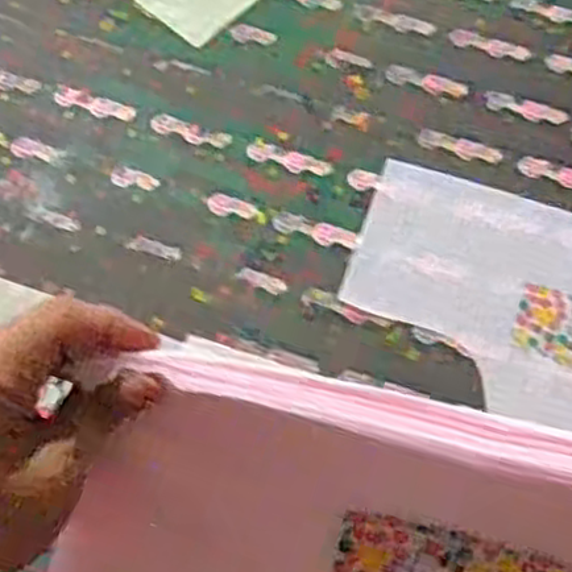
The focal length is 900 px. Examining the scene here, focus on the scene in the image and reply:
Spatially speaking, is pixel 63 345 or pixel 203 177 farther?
pixel 203 177

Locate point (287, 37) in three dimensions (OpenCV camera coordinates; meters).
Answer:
(0.002, -0.191, 0.708)

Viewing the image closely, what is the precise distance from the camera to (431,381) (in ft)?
1.921

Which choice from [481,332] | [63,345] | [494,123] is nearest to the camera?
[63,345]

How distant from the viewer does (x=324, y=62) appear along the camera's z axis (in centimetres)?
69.3

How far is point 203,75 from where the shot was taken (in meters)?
0.691

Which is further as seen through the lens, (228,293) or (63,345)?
(228,293)

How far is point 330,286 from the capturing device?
0.610 m

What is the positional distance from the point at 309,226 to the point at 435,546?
0.288m

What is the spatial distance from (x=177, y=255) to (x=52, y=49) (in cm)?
20.6

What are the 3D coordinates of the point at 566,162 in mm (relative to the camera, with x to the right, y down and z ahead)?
(203, -89, 651)

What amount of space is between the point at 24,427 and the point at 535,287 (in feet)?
1.245

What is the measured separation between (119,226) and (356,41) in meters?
0.234

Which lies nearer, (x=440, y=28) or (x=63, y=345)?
(x=63, y=345)

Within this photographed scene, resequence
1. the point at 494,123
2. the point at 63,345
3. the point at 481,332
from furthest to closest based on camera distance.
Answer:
the point at 494,123 → the point at 481,332 → the point at 63,345

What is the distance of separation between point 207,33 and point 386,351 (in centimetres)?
29.2

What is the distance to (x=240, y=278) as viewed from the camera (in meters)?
0.612

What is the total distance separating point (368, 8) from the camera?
0.716 m

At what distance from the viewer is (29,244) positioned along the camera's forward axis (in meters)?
0.625

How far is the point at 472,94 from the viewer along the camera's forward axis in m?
0.680

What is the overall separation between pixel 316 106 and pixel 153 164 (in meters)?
0.129

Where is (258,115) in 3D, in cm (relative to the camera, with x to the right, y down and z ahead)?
(-2.0, -12.6, 67.7)

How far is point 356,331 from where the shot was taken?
23.58 inches
